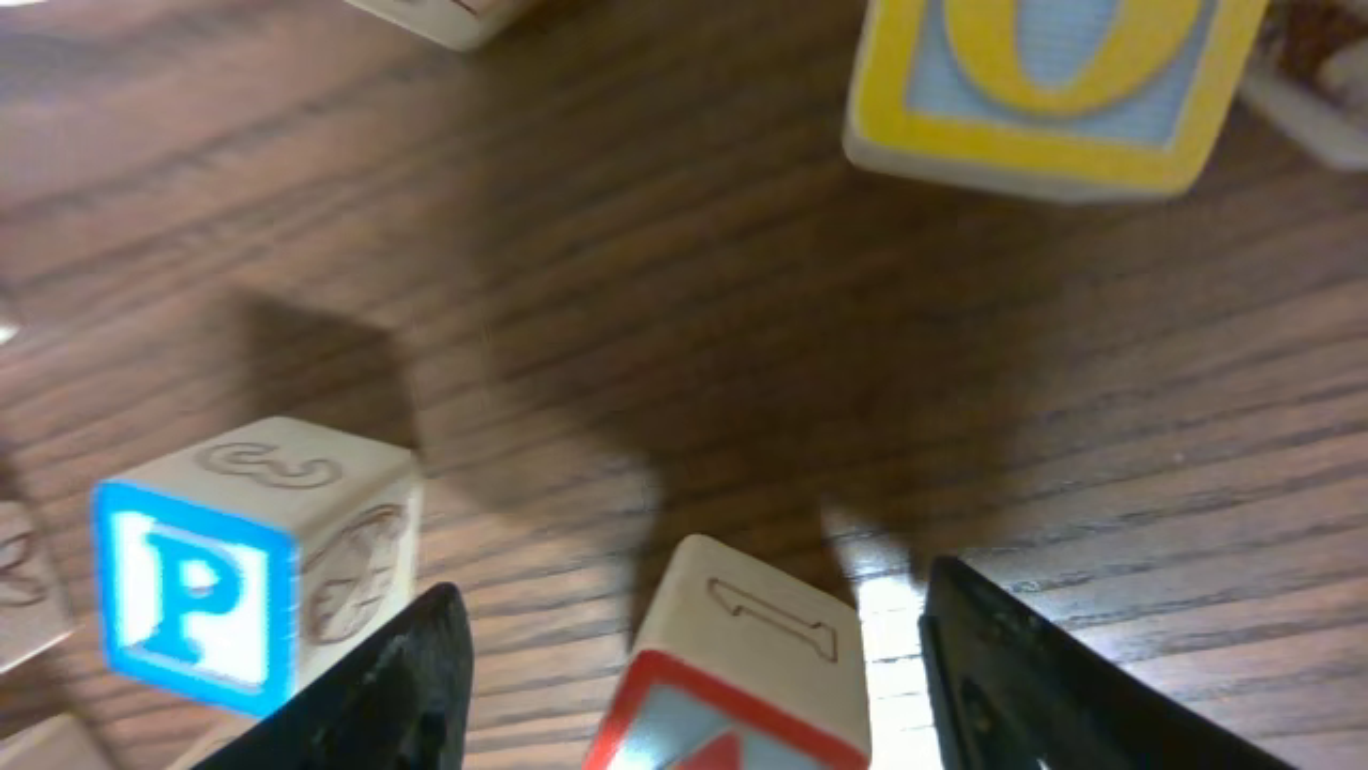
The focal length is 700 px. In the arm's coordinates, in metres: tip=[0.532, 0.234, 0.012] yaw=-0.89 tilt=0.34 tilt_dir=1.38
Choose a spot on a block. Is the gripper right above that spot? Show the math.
Block: at (742, 696)
Where the gripper would land: (675, 636)
Gap right in the picture ≈ 0.011 m
Gap up in the picture ≈ 0.003 m
Picture right, in the arm's axes = (cos(yaw), sin(yaw)) = (cos(-0.89), sin(-0.89)) = (0.629, -0.777)
Picture up, in the arm's axes = (-sin(yaw), cos(yaw)) = (0.777, 0.629)
Move = gap right × picture right + gap up × picture up = 0.011 × (0.629, -0.777) + 0.003 × (0.777, 0.629) = (0.009, -0.007) m
New position = tip + move = (0.532, 0.234) + (0.009, -0.007) = (0.541, 0.227) m
Length of the move = √(0.009² + (-0.007)²) = 0.011 m
Lined up (within 0.02 m)? 0.011 < 0.02, so yes
